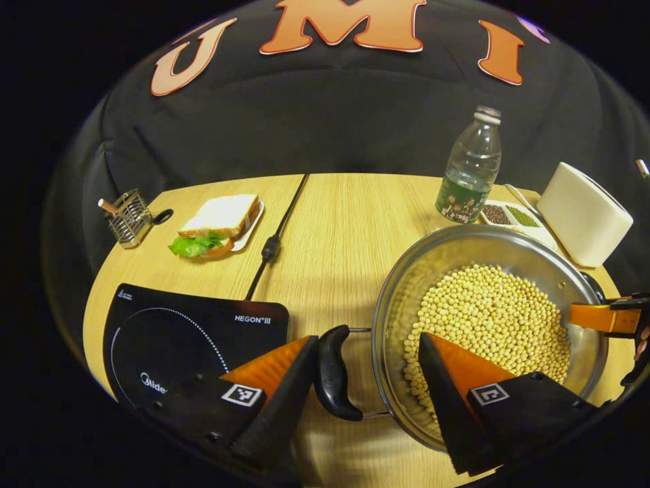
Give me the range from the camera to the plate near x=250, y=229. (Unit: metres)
0.323 m
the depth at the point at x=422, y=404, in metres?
0.116 m
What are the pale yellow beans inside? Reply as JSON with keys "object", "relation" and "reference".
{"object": "beans", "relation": "in", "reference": "pot"}
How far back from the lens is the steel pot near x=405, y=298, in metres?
0.183 m
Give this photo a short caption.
Robot gripper over a cooking table
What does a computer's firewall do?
Filters network traffic
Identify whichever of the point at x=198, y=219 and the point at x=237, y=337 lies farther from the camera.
The point at x=198, y=219
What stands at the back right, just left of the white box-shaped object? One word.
Bottle
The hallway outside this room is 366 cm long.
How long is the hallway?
The hallway is 366 cm long.
